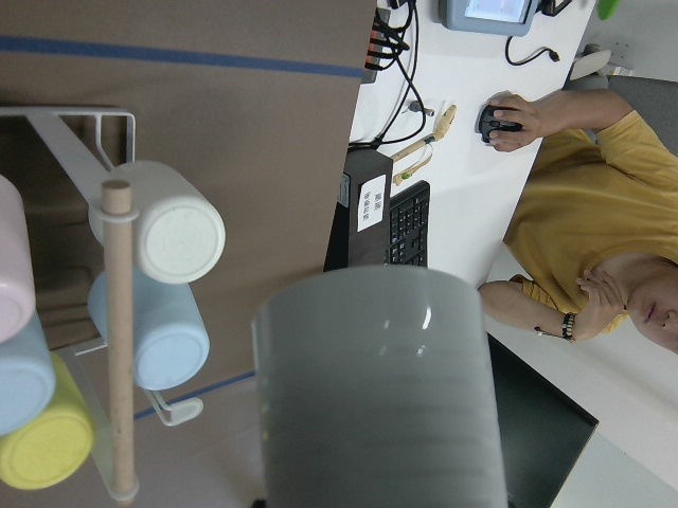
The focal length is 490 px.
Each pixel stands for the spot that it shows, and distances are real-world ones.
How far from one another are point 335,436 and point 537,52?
972mm

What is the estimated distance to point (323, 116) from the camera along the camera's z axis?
20.58 inches

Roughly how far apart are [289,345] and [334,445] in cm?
2.8

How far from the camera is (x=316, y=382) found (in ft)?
0.408

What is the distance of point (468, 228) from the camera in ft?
3.522

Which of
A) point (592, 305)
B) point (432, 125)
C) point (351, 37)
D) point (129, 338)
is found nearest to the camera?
point (129, 338)

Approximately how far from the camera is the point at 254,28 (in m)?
0.426

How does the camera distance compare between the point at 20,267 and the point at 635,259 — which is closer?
the point at 20,267

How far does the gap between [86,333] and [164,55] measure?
0.875 ft

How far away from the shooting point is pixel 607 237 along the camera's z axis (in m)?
1.164

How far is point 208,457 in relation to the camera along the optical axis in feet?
2.260

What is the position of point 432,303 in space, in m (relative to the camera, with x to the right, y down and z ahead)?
(0.025, 0.014, 0.133)

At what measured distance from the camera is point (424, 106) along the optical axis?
2.412ft

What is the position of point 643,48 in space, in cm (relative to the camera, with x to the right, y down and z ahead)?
(123.2, -83.1, 198.1)

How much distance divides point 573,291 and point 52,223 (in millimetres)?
1179

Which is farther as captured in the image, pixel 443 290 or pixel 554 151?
pixel 554 151

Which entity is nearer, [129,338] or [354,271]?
[354,271]

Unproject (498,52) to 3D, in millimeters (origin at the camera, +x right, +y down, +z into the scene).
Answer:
(270, -342, 836)

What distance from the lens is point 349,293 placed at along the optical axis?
13.0cm

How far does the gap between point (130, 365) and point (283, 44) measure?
1.028ft

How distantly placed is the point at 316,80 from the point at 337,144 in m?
0.082

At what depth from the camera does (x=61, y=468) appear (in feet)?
1.034

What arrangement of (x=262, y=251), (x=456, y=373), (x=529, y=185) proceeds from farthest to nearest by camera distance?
(x=529, y=185) > (x=262, y=251) > (x=456, y=373)
